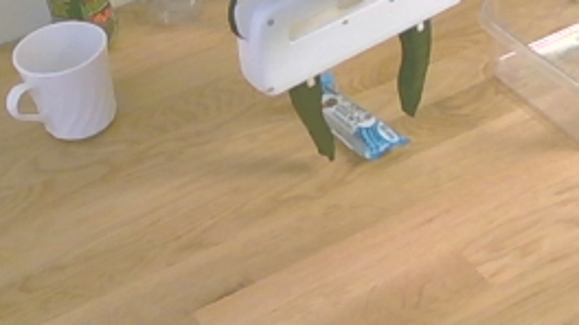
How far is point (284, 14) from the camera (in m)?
0.612
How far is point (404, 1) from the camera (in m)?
0.672
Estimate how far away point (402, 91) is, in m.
0.750
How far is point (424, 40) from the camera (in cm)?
71.5
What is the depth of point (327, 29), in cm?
64.2
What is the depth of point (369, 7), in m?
0.655
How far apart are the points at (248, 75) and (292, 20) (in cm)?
5.5
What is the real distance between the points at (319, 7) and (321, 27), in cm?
1.6
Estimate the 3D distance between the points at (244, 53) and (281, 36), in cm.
3.3
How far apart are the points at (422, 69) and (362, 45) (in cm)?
8.3
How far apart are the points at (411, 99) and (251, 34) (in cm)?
18.9
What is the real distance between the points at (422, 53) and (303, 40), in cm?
13.1
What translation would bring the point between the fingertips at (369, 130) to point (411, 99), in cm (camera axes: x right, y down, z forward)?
3.6, -2.7, -0.2
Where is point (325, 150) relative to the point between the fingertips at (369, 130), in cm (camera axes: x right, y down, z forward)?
-3.8, 1.4, -3.0
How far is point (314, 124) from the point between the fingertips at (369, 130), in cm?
6.8
